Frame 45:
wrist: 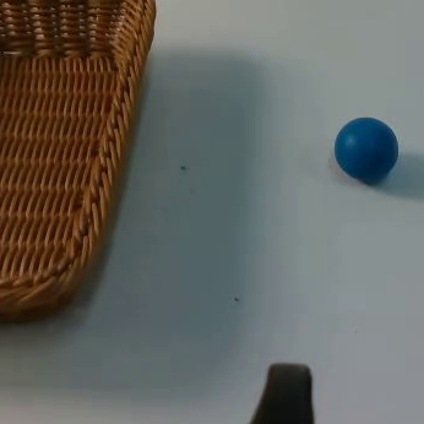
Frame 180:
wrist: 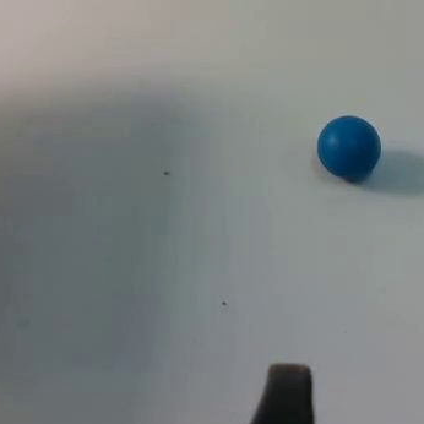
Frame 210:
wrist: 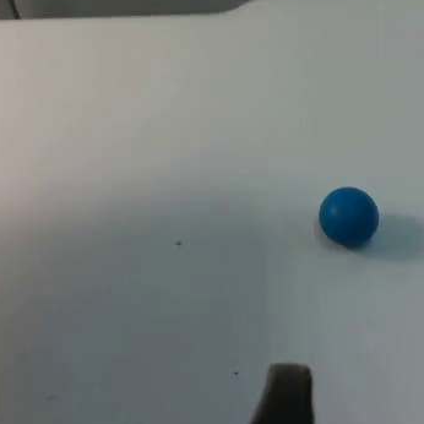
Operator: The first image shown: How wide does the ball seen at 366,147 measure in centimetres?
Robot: 4.5 centimeters
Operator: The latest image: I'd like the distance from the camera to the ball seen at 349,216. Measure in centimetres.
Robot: 53.3 centimeters
